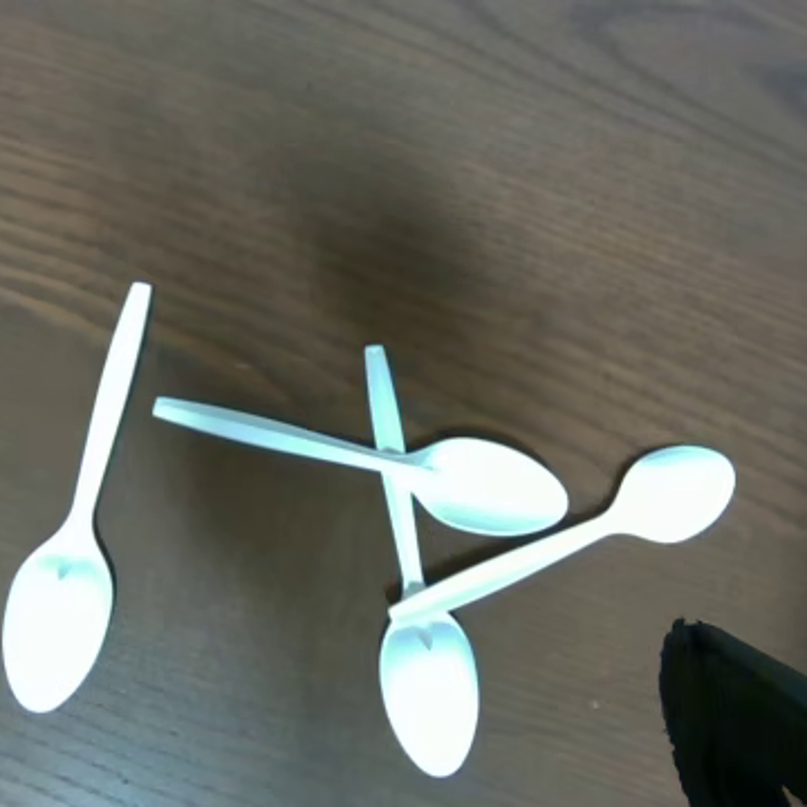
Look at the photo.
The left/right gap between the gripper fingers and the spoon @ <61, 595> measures 9.1 cm to the left.
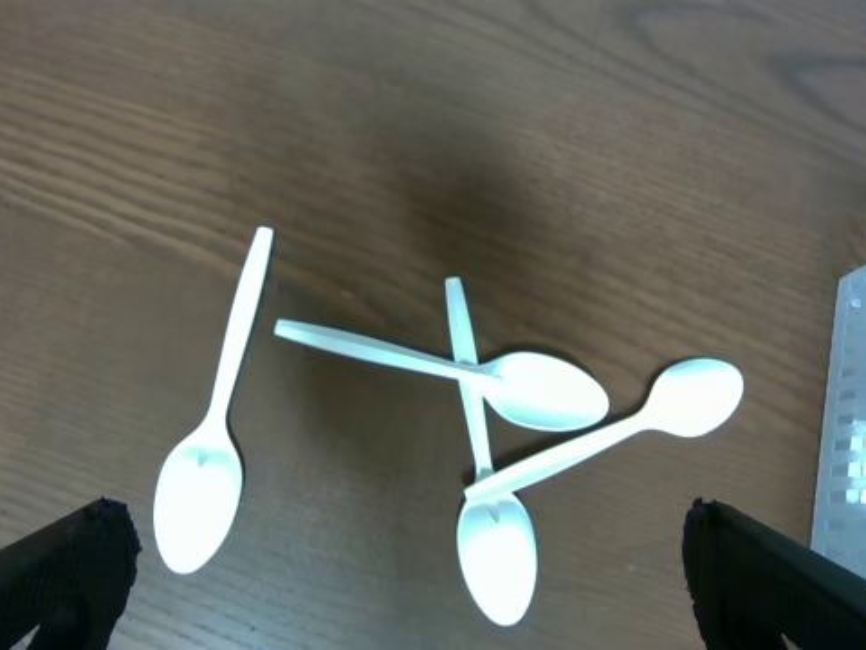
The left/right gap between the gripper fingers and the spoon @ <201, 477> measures 9.1 cm to the left.
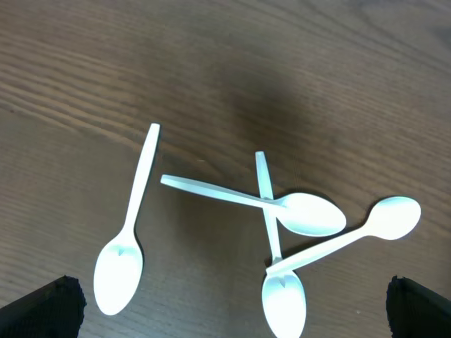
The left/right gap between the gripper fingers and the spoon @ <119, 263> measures 9.1 cm to the left.
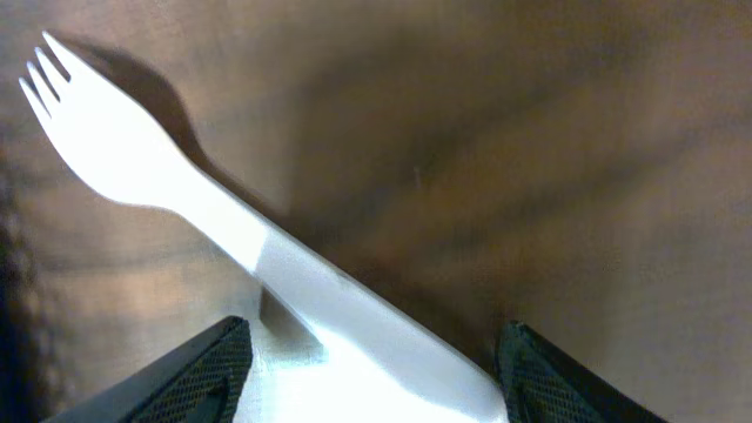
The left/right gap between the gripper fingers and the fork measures 7.2 cm to the left.
